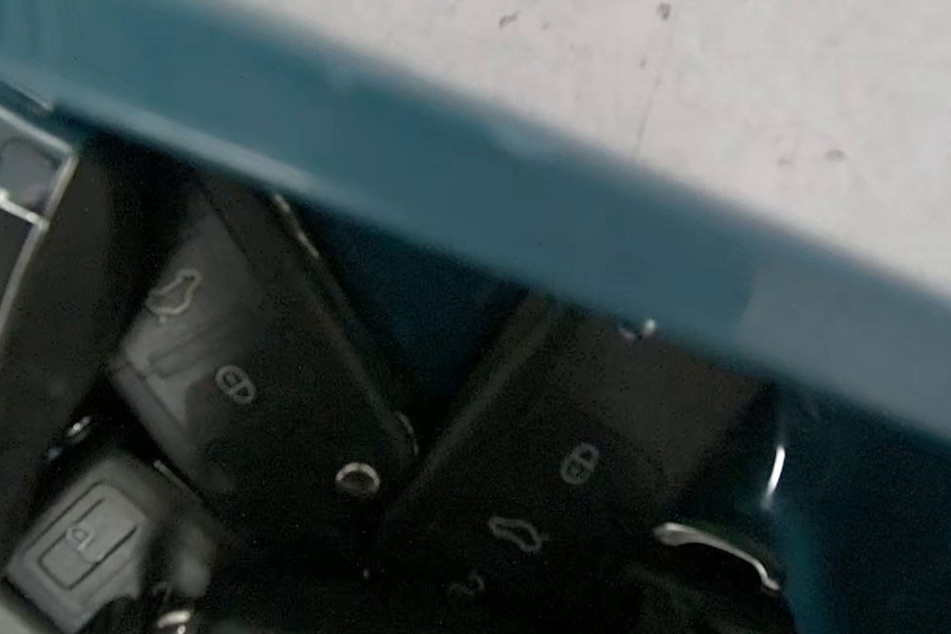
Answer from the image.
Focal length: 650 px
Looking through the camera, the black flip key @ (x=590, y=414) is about 8 centimetres away.
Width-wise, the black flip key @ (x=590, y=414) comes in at 3 centimetres.
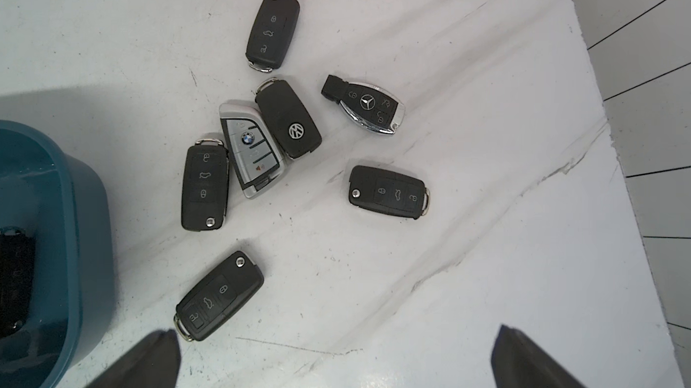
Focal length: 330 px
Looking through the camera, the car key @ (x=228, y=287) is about 24 centimetres away.
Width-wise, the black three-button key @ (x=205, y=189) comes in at 3 centimetres.
